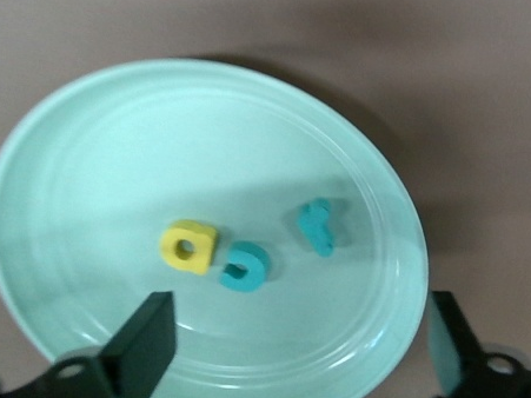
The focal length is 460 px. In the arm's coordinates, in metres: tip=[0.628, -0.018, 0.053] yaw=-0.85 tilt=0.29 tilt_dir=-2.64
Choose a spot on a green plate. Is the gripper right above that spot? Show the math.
Green plate: pixel (141, 146)
Where the gripper would land: (316, 228)
Gap right in the picture ≈ -0.078 m
Gap up in the picture ≈ 0.037 m
Picture right, in the arm's axes = (cos(yaw), sin(yaw)) = (cos(-0.85), sin(-0.85)) = (0.660, -0.751)
Picture up, in the arm's axes = (-sin(yaw), cos(yaw)) = (0.751, 0.660)
Move = gap right × picture right + gap up × picture up = -0.078 × (0.660, -0.751) + 0.037 × (0.751, 0.660) = (-0.024, 0.083) m
Target = tip + move = (0.628, -0.018) + (-0.024, 0.083) = (0.604, 0.065) m
Distance to move = √((-0.024)² + 0.083²) = 0.086 m
Lined up (within 0.02 m)? 0.086 ≥ 0.02, so no
